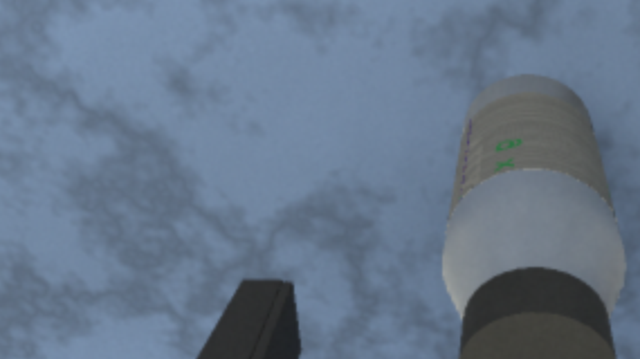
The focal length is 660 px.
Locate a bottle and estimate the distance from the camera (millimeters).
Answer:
[533,259], 129 millimeters

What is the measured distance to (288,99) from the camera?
0.22 m

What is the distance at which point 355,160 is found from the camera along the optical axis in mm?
229

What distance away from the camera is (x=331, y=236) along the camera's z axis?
24.8cm

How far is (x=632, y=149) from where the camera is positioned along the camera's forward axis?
7.90 inches

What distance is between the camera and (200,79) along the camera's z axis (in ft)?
0.75

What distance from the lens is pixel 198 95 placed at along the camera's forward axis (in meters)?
0.23
